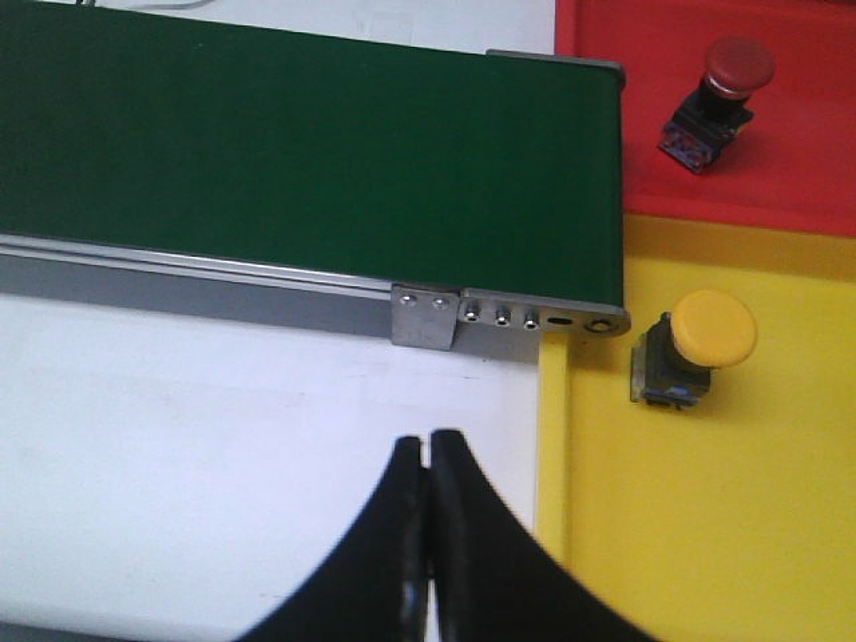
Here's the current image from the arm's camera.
Of the two upright gridlines in a rule-of-thirds overlay, which one, left or right, is closer to the yellow button at pixel <714, 331>? -> right
From the camera's view, which side of the gripper, right or left, is opposite the side the yellow button at pixel <714, 331> is on? -> left
